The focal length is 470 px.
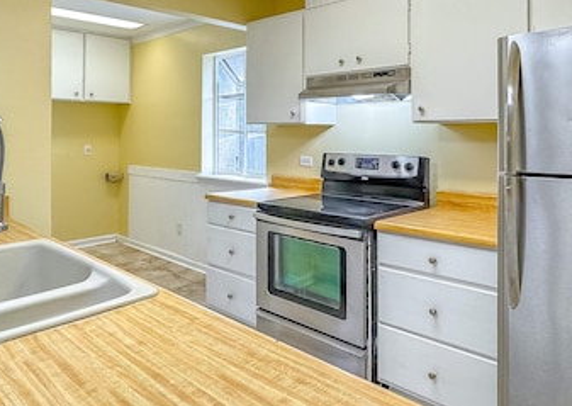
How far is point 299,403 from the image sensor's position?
0.73 metres

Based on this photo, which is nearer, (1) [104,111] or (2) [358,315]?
(2) [358,315]

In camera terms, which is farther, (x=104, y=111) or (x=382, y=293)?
(x=104, y=111)

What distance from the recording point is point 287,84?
2.93 metres

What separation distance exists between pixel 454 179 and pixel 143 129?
139 inches

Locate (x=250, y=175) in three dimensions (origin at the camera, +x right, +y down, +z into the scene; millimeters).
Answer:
(-301, -258, 4067)

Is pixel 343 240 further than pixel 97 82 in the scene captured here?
No

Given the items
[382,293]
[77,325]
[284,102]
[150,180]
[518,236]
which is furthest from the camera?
[150,180]

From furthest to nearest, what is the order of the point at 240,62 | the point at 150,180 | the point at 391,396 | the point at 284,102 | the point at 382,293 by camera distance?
the point at 150,180, the point at 240,62, the point at 284,102, the point at 382,293, the point at 391,396

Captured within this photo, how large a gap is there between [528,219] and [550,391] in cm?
54

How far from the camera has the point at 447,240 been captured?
1920 mm

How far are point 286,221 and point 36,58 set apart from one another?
1.48 m

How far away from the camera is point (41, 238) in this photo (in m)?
1.68

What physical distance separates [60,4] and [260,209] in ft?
8.09

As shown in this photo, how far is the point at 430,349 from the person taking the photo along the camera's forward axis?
206cm

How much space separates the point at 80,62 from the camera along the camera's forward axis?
4.61m

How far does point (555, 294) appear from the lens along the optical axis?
1.51m

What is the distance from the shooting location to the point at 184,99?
4431 millimetres

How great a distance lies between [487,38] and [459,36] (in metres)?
0.14

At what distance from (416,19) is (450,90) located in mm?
412

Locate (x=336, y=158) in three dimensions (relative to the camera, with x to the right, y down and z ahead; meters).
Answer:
(0.32, -0.29, 2.93)

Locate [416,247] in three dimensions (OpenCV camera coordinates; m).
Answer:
(0.56, 0.18, 2.04)

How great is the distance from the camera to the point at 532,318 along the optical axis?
5.15ft
